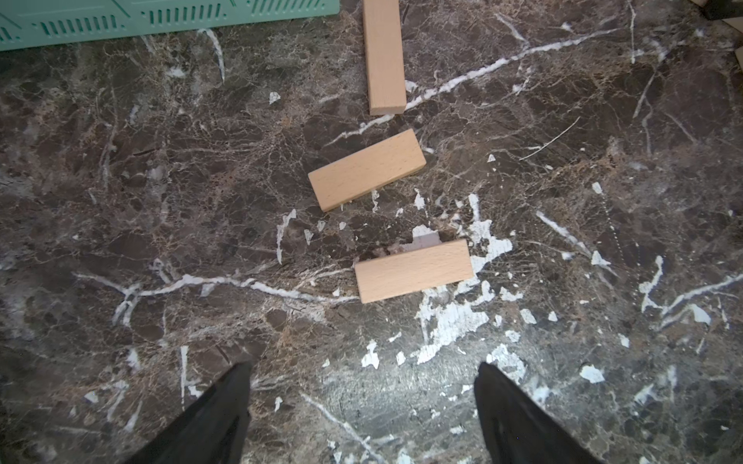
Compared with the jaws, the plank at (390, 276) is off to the right.
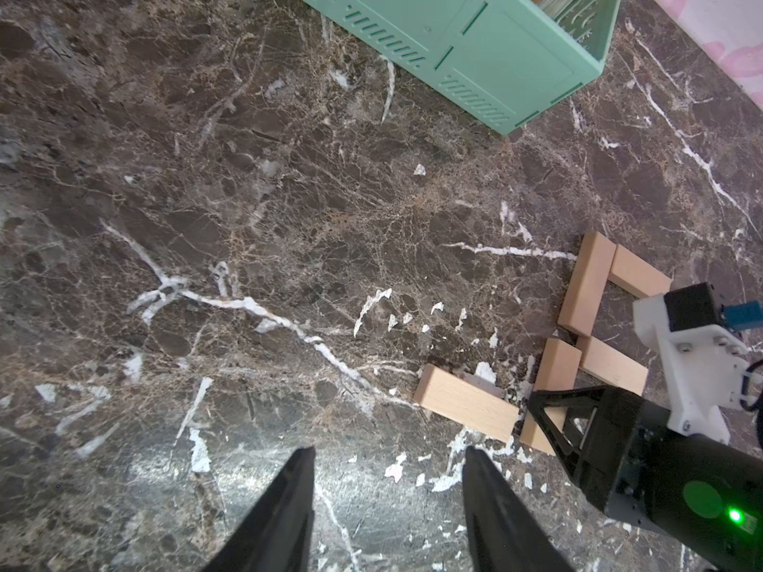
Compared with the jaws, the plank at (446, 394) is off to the right.
